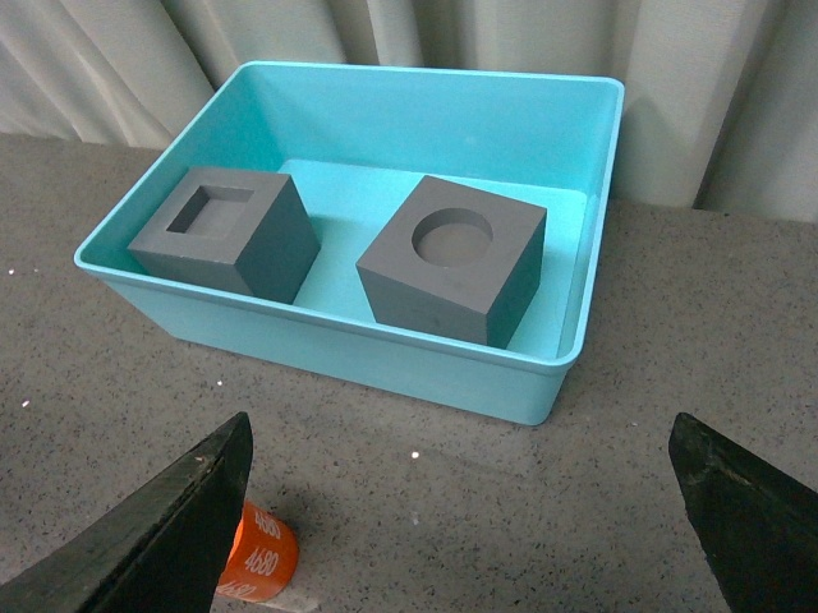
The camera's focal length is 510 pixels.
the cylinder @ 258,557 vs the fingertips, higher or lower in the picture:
Lower
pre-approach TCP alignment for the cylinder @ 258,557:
Left: 0.084m, down: 0.163m
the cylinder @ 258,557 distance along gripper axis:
0.081m
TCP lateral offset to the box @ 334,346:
Left: 0.055m
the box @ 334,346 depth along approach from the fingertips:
0.182m
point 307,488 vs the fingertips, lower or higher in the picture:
Lower
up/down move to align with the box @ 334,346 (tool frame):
Down: 0.104m
